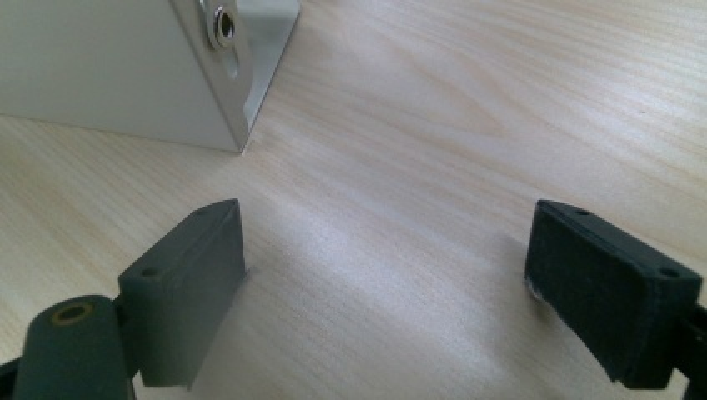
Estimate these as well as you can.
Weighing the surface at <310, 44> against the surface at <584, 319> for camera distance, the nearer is the surface at <584, 319>.
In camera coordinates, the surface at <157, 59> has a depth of 9.0 centimeters.
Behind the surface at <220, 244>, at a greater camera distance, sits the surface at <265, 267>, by 2.6 centimeters.
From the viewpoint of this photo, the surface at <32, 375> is 4.7 centimeters away.
